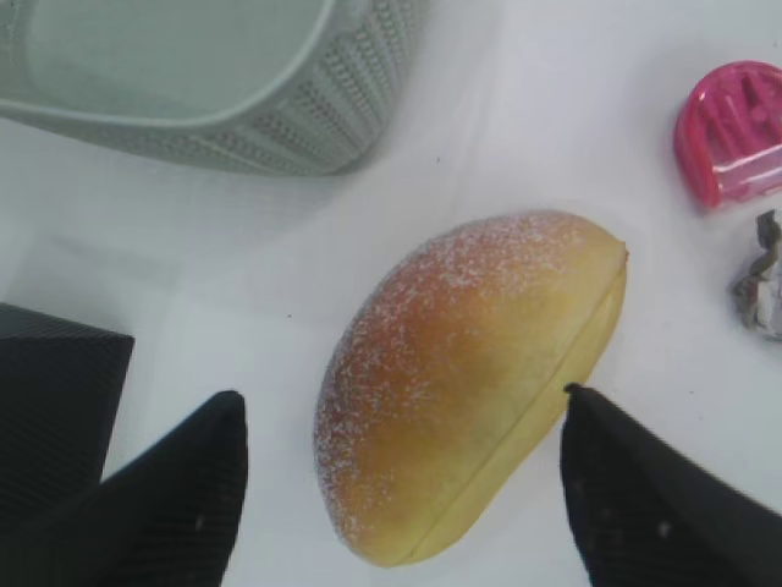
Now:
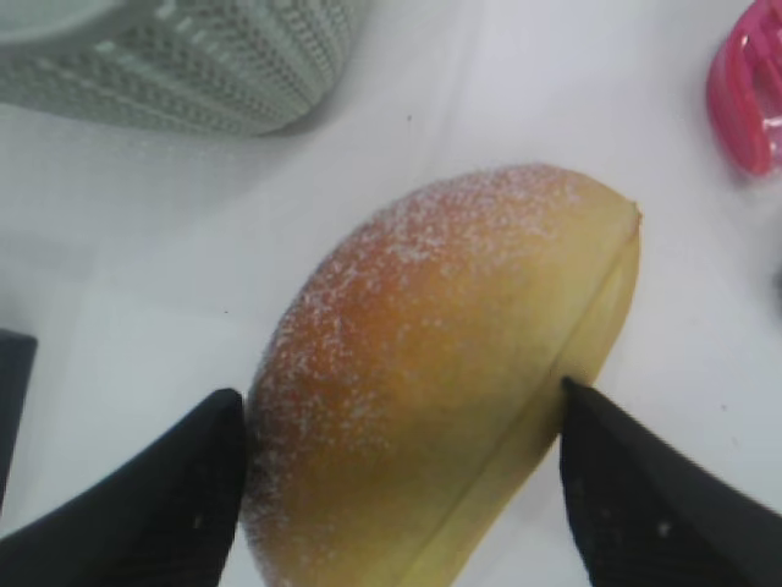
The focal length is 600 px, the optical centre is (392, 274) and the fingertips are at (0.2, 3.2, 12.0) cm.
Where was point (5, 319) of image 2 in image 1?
[108, 322]
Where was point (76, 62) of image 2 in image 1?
[219, 138]
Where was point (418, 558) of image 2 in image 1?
[454, 501]
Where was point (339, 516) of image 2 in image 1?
[397, 470]
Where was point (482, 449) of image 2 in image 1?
[504, 424]
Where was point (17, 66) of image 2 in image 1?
[174, 138]
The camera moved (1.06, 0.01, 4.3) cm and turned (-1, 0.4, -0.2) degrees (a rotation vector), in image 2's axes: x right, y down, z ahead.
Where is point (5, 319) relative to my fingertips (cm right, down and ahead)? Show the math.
Match in image 1: (108, 322)
Lens distortion: small
Corrected for the turn = (108, 322) rotated by (1, -0.4, 0.2) degrees = (103, 311)
Parallax in x = 103 − 5 = 98 px
Pixels from centre = 103 − 392 = -289 px
Depth = (focal length × move right − pixels from centre × move ahead) ÷ parallax = (600 × 1.06 − (-289) × 4.3) ÷ 98 = (636 − (-1242.7)) ÷ 98 = 1878.7 ÷ 98 = 19.2 cm
Right of the camera ≈ -12.2 cm
Down from the camera ≈ 1.4 cm
Offset = (right, down, depth) − fingertips = (-12.2, 1.4, 19.2) − (0.2, 3.2, 12.0) = (-12.4, -1.8, 7.2) cm
Between the fingers? no
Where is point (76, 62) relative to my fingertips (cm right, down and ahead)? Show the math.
Match in image 1: (219, 138)
Lens distortion: small
Corrected for the turn = (219, 138) rotated by (1, -0.4, 0.2) degrees = (214, 126)
Parallax in x = 214 − 76 = 138 px
Pixels from centre = 214 − 392 = -178 px
Depth = (focal length × move right − pixels from centre × move ahead) ÷ parallax = (600 × 1.06 − (-178) × 4.3) ÷ 138 = (636 − (-765.4)) ÷ 138 = 1401.4 ÷ 138 = 10.2 cm
Right of the camera = (x − centre x) × depth ÷ focal length = (76 − 392) × 10.2 ÷ 600 = -5.4 cm
Down from the camera = (y − centre y) × depth ÷ focal length = (62 − 274) × 10.2 ÷ 600 = -3.6 cm
Offset = (right, down, depth) − fingertips = (-5.4, -3.6, 10.2) − (0.2, 3.2, 12.0) = (-5.6, -6.8, -1.8) cm
Between the fingers? no
